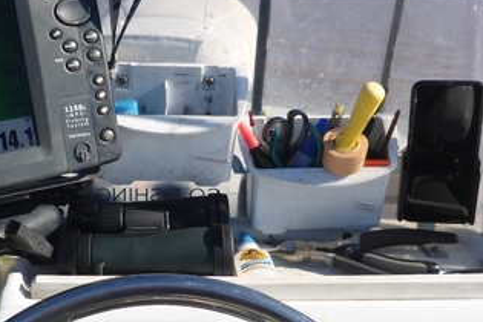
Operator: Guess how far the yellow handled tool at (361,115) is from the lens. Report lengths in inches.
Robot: 40.4 in
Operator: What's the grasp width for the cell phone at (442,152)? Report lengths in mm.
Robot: 75 mm
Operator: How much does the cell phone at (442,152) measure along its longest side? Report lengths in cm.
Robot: 14.7 cm
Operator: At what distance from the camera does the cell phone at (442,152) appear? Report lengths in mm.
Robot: 1084 mm
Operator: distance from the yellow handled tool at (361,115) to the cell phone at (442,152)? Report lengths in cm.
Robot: 11.8 cm
